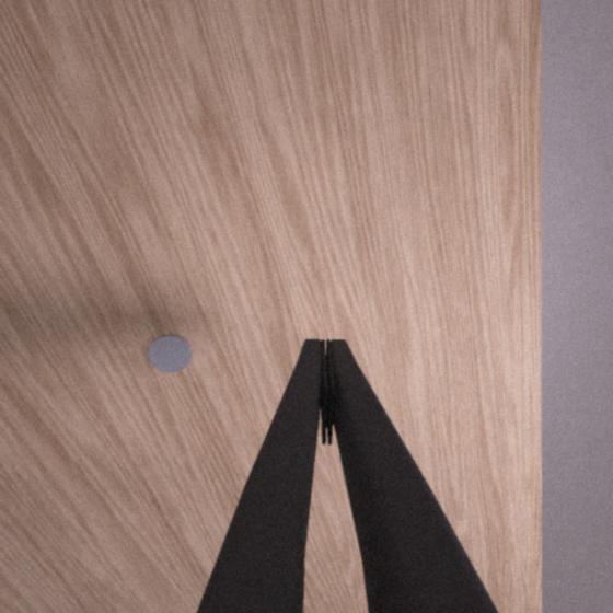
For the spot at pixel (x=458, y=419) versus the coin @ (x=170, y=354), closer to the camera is the coin @ (x=170, y=354).
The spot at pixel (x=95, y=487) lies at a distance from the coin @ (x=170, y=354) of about 9.7 cm.
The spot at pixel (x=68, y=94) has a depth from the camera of 11.6 cm.
